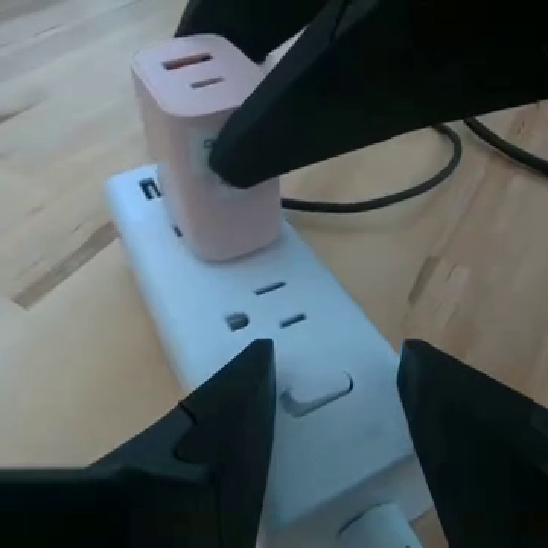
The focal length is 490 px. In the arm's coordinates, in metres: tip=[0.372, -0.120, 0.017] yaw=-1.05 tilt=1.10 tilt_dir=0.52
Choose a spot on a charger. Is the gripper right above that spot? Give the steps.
Charger: at (209, 145)
Spot straight below the gripper: (339, 374)
Gap right in the picture ≈ -0.030 m
Gap up in the picture ≈ 0.039 m
Picture right, in the arm's axes = (cos(yaw), sin(yaw)) = (cos(-1.05), sin(-1.05)) = (0.498, -0.867)
Picture up, in the arm's axes = (-sin(yaw), cos(yaw)) = (0.867, 0.498)
Move = gap right × picture right + gap up × picture up = -0.030 × (0.498, -0.867) + 0.039 × (0.867, 0.498) = (0.019, 0.045) m
Goal = tip + move = (0.372, -0.120) + (0.019, 0.045) = (0.391, -0.075) m
Distance to move = √(0.019² + 0.045²) = 0.049 m
Lined up (within 0.02 m)? 0.049 ≥ 0.02, so no
